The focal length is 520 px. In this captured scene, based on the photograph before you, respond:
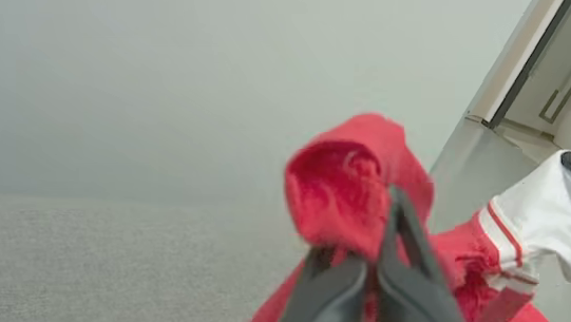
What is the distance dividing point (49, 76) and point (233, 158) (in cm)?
33.6

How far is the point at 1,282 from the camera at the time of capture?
14.39 inches

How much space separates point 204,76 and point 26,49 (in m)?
0.241

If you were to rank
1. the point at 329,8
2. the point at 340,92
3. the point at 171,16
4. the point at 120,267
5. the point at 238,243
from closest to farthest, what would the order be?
the point at 120,267 → the point at 238,243 → the point at 171,16 → the point at 329,8 → the point at 340,92

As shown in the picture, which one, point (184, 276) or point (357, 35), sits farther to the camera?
point (357, 35)

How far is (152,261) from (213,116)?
17.73 inches

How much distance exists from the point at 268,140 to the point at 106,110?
0.294 metres

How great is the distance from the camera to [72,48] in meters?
0.705

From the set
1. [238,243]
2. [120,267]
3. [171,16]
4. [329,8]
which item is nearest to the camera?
[120,267]

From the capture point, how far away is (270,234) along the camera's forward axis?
574 mm

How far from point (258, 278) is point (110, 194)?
0.454 m

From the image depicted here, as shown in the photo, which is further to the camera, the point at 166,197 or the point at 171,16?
the point at 166,197

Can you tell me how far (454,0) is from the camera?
0.993 metres

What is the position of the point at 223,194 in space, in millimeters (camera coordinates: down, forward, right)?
(63, 983, -114)

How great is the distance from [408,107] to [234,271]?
29.01 inches

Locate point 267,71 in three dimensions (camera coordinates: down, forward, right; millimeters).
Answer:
(-150, 875, -28)

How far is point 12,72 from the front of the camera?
0.688 meters

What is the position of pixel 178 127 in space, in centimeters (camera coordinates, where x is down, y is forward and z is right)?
(-5.4, 85.3, -16.8)

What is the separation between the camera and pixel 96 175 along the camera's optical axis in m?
0.830

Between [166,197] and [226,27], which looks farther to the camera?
[166,197]

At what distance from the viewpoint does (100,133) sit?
795mm

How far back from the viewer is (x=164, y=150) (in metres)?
0.865

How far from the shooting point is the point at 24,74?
696 mm
